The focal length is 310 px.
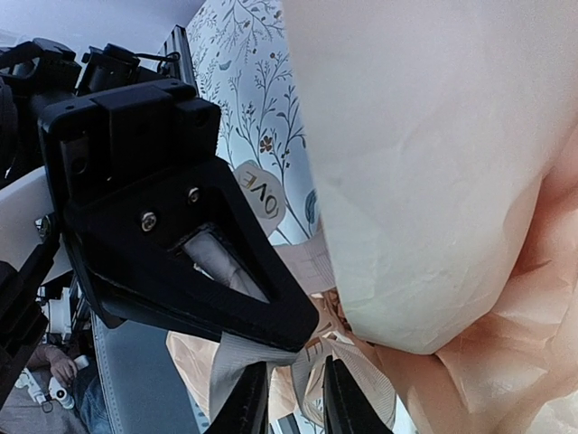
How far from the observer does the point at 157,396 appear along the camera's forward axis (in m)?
0.332

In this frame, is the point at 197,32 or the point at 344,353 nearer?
the point at 344,353

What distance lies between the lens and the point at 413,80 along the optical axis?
36 mm

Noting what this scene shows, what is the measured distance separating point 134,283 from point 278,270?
0.047m

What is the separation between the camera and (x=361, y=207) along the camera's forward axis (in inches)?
1.81

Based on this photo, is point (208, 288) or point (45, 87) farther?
point (45, 87)

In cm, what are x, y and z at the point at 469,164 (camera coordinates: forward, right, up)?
(4.3, 2.8, 0.8)

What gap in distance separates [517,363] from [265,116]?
0.824ft

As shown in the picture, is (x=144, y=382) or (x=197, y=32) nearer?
(x=144, y=382)

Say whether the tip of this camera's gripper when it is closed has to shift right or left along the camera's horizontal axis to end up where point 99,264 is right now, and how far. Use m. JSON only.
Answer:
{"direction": "left", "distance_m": 0.063}

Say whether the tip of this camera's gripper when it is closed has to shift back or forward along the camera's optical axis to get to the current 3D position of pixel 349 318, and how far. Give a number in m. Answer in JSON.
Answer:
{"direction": "back", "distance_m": 0.020}

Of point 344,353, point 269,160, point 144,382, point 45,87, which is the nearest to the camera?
point 344,353

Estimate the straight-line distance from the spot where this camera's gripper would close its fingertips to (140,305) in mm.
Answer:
58

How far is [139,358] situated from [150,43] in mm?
589

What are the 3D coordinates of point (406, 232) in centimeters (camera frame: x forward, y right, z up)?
(4.9, 1.9, -0.3)

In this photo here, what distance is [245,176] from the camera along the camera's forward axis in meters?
0.166

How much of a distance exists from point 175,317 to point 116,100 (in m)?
0.074

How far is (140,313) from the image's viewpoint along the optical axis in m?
0.099

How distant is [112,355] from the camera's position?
18.80 inches

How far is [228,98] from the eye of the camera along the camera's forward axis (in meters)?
0.313

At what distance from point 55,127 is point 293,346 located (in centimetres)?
9.9

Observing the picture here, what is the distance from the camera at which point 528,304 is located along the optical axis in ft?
0.253

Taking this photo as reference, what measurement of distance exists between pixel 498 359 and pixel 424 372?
2.8 cm

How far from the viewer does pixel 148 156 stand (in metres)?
0.101

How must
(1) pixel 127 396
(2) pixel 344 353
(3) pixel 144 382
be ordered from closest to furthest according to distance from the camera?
(2) pixel 344 353 → (3) pixel 144 382 → (1) pixel 127 396

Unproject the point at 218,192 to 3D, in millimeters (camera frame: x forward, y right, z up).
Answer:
(112, -27, 9)

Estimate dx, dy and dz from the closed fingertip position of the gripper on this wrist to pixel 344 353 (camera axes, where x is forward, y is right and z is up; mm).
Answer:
(21, 20, -3)
